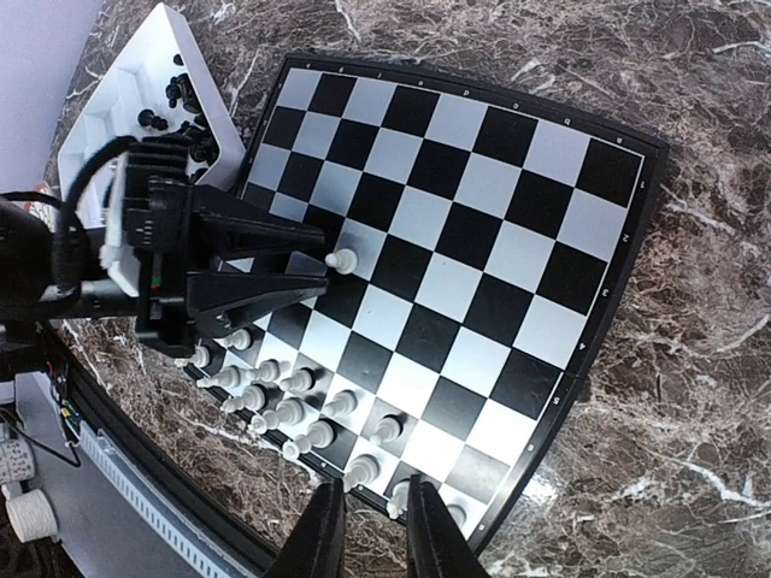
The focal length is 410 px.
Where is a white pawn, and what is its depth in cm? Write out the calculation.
Location: (343, 259)
Opposite edges: (325, 261), (357, 261)
Apparent size = 357 − 325 = 32 px
Physical size ≈ 2.0 cm
Distance from the camera = focal length × physical size / apparent size = 410 × 2.0 / 32 = 25.6 cm
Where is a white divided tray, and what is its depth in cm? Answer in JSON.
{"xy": [133, 87], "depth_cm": 39.5}
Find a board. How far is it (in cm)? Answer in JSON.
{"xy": [490, 207], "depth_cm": 22.4}
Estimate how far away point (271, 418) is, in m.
0.255
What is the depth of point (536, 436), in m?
0.213
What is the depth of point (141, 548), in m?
0.412
